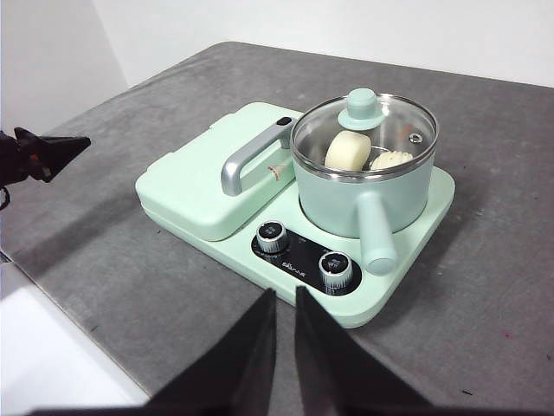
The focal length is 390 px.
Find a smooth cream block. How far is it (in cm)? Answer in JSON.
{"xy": [346, 151], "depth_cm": 44.1}
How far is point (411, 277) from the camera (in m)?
0.45
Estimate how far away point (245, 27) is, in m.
1.07
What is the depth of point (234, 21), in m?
1.09
